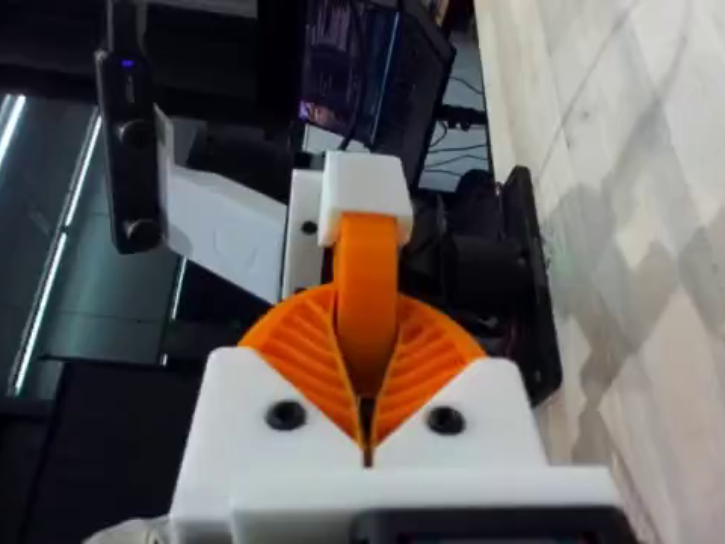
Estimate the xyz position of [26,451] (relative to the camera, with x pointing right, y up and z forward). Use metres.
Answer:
(-1.232, -0.657, 2.013)

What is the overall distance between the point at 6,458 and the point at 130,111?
2.19 metres

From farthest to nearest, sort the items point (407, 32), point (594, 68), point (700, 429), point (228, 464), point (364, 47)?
point (364, 47), point (407, 32), point (594, 68), point (700, 429), point (228, 464)

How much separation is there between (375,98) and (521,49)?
65.1 centimetres

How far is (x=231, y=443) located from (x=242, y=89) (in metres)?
3.20

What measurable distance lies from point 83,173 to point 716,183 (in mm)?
2992

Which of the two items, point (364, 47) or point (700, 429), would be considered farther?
point (364, 47)

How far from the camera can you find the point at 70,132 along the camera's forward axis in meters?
2.82

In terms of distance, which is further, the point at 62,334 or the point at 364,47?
the point at 62,334

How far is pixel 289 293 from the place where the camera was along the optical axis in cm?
28.7

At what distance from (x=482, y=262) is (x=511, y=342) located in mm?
76

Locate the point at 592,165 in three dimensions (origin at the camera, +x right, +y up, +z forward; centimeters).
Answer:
(15.5, 7.2, 37.3)

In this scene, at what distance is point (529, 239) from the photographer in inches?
16.99

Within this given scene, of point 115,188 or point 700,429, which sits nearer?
point 700,429

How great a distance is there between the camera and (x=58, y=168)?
2.74m

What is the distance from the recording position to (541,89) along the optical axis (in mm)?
474

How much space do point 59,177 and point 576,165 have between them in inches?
114.05

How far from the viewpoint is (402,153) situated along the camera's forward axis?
3.536 feet

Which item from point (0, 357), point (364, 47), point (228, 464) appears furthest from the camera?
point (0, 357)

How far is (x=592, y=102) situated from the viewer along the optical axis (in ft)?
1.25

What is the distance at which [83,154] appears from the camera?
2.80m

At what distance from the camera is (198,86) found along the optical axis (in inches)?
118.93

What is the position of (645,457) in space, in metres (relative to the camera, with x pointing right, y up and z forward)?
(0.145, -0.095, 0.288)
